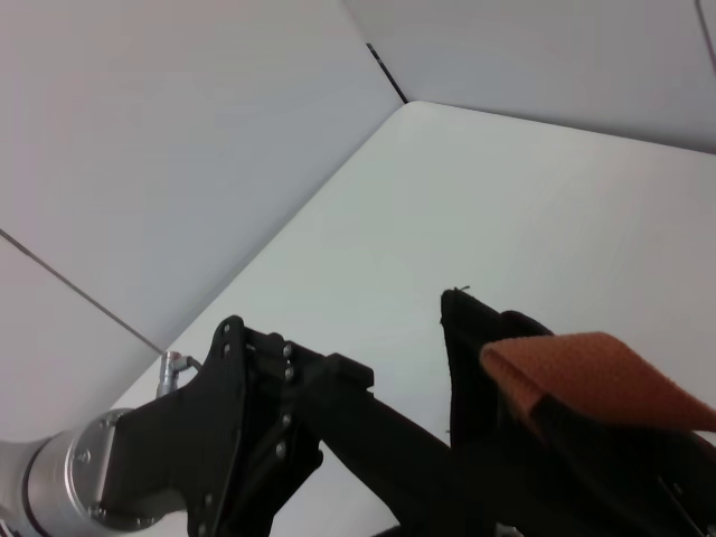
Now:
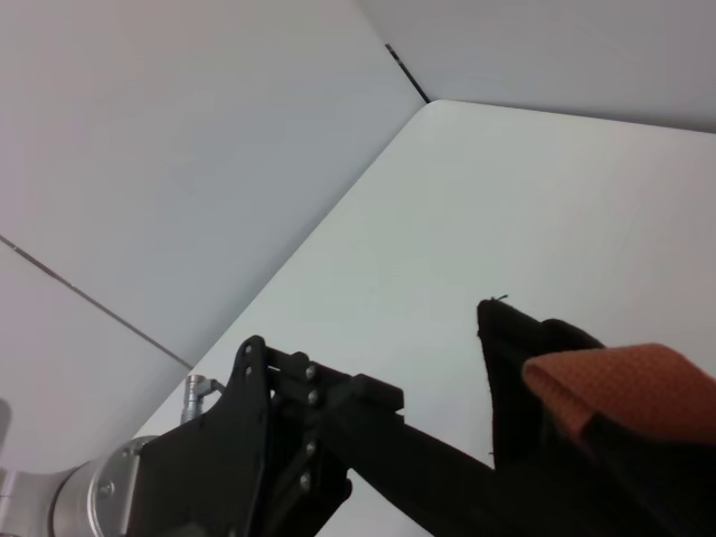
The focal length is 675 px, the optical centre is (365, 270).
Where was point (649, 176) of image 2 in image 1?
[613, 182]
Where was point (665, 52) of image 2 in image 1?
[632, 66]
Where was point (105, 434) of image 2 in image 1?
[73, 415]
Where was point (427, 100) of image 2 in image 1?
[406, 100]
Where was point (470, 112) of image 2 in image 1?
[446, 114]
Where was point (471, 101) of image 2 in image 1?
[448, 103]
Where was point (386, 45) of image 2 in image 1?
[367, 44]
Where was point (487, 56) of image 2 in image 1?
[465, 61]
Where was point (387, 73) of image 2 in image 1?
[368, 72]
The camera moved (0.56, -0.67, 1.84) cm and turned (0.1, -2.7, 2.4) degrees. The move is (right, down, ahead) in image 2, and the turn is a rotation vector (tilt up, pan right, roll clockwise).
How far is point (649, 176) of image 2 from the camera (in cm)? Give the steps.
In image 1: (613, 182)
Lens distortion: small
Corrected for the turn = (613, 182) rotated by (-0.1, 2.7, -2.4) degrees = (646, 170)
Shift in y = 170 - 176 = -6 px, too small to triangulate
Depth ~ 50.6 cm
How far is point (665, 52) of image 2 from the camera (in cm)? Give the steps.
In image 1: (632, 66)
Lens distortion: small
Corrected for the turn = (632, 66) rotated by (-0.1, 2.7, -2.4) degrees = (660, 51)
Shift in x = 660 - 665 = -5 px, too small to triangulate
Depth ~ 48.1 cm
